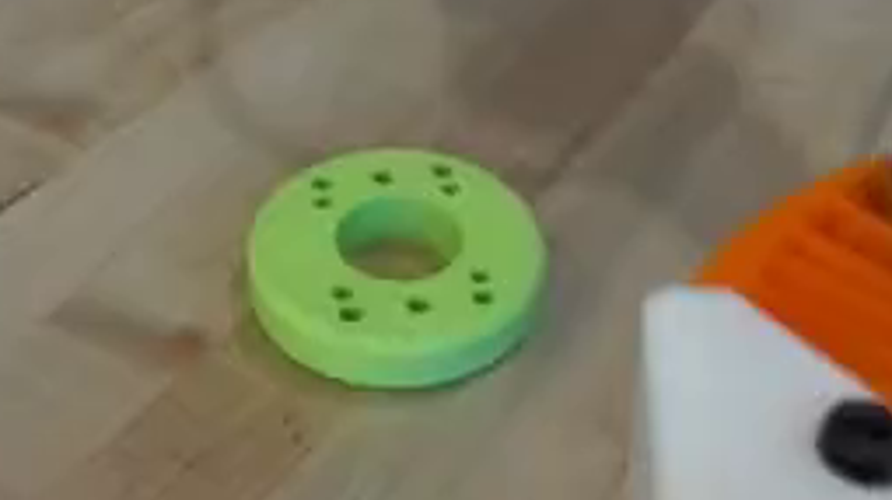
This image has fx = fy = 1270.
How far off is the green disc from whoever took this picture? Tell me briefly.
16.0 inches or so.
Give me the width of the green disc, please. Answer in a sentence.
I'd estimate 3.4 inches.
